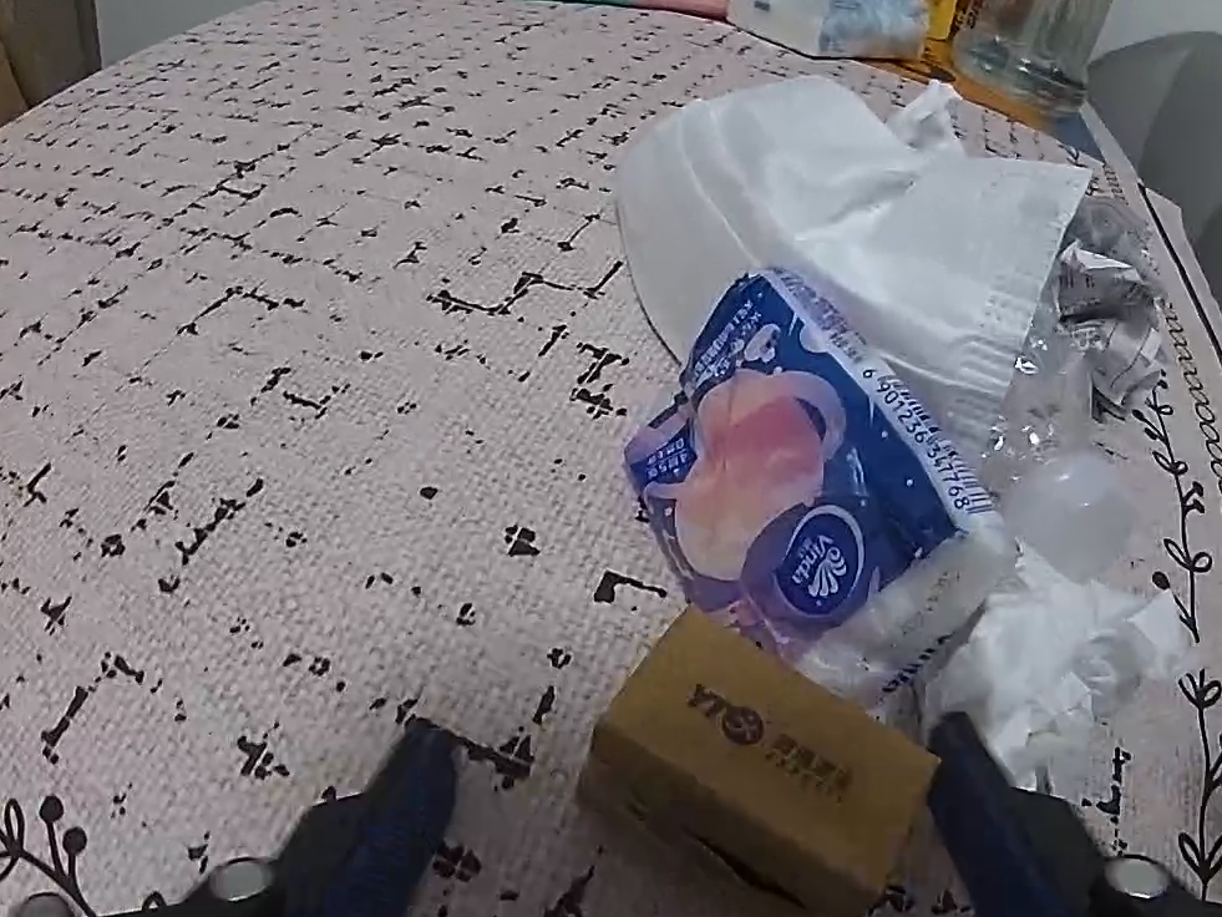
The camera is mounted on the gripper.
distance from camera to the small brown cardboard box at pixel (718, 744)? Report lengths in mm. 102 mm
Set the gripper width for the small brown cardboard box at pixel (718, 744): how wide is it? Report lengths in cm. 2.9 cm
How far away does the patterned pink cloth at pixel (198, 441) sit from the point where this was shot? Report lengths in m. 0.156 m
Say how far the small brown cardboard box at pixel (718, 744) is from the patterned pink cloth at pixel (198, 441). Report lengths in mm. 142 mm
